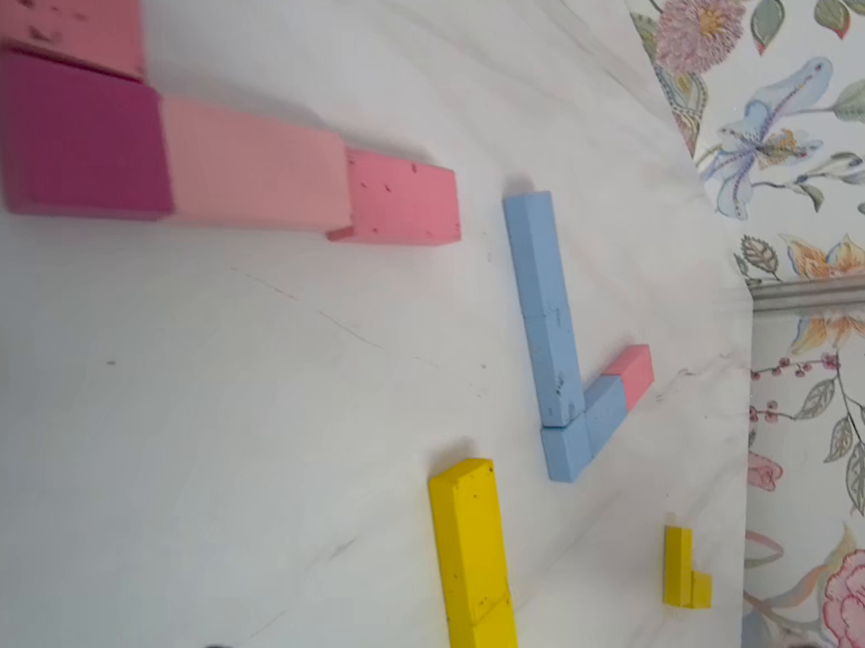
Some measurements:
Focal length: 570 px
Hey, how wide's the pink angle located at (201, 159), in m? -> 0.031m
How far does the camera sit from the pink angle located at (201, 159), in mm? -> 151mm
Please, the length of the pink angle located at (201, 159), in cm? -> 5.6cm
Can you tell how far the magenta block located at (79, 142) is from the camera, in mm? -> 128mm
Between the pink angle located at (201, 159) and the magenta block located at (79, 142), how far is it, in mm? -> 28mm
